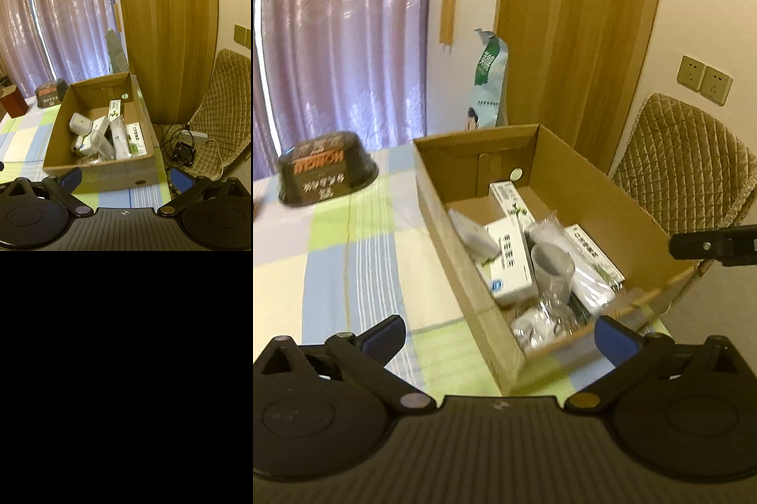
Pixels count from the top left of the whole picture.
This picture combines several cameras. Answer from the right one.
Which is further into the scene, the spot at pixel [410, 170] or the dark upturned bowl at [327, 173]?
The spot at pixel [410, 170], it's more distant.

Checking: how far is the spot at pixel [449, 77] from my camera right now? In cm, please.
Maybe 87 cm.

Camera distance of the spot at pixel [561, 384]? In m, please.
0.29 m or so.

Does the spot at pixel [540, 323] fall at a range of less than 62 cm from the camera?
Yes

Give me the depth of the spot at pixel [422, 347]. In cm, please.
It's about 30 cm away.

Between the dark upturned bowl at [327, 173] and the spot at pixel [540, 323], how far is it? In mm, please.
Roughly 427 mm.

